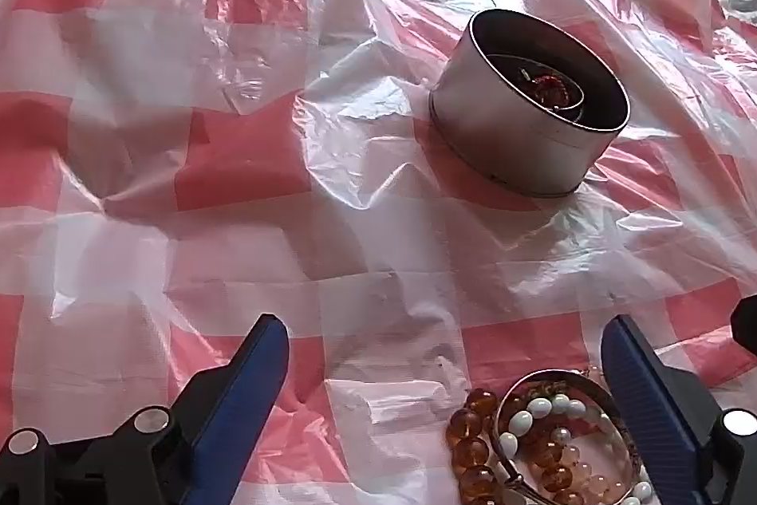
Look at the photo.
(1) Holding the camera still, in which sideways direction must the round silver metal tin at [525, 144] be moved to be centred in the image?
A. right B. left
Solution: B. left
(2) Compared with 4 centimeters, is the round silver metal tin at [525, 144] wider?
A. No B. Yes
Solution: B. Yes
